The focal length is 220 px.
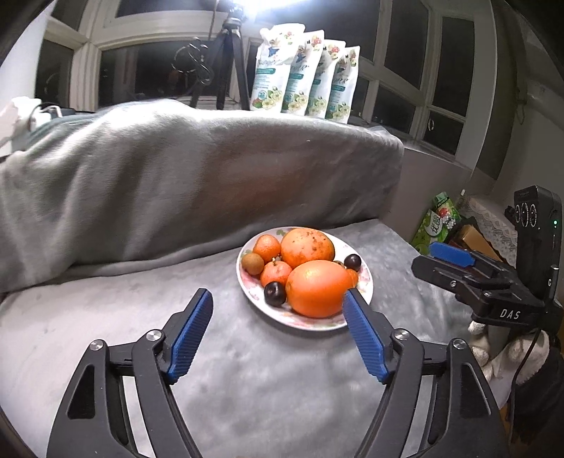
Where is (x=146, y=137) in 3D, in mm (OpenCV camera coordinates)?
(-143, -104, 188)

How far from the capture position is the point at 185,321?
0.085 m

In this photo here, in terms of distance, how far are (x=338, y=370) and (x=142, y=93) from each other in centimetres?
119.2

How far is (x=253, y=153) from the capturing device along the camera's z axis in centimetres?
26.1

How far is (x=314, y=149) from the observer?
299 millimetres

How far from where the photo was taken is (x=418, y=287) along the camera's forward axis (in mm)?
300

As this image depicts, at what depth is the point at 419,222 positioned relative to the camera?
2.214 feet

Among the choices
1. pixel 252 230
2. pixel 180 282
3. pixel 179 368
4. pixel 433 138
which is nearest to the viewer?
pixel 179 368

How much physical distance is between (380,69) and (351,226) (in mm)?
1329

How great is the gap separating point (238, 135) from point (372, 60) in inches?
55.19

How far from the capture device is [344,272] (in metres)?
0.223

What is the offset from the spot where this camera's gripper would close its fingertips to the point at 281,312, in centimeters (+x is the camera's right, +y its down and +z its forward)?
(0.5, 5.0, 9.2)

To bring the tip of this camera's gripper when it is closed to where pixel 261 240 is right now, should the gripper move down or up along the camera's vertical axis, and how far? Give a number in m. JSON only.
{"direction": "up", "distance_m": 0.026}

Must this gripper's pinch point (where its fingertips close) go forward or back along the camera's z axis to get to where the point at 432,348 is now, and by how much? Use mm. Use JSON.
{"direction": "back", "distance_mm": 65}

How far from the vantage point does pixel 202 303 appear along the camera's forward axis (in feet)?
0.337

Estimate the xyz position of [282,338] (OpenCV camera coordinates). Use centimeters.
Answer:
(0.5, 11.4, 21.7)

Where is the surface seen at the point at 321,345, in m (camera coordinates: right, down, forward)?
(0.049, 0.123, 0.213)

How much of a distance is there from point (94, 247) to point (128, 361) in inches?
9.71

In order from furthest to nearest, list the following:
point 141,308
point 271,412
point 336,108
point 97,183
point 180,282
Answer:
point 336,108 > point 180,282 > point 141,308 > point 97,183 > point 271,412

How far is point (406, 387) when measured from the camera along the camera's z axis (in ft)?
0.153

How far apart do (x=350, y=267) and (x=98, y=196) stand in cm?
33.2

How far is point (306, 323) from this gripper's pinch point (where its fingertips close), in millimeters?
103

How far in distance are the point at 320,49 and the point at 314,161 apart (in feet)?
0.972

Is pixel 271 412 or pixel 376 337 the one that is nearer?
pixel 376 337

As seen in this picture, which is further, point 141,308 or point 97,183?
point 141,308

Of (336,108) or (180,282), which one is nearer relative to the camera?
(180,282)

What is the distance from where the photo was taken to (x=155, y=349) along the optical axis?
66mm
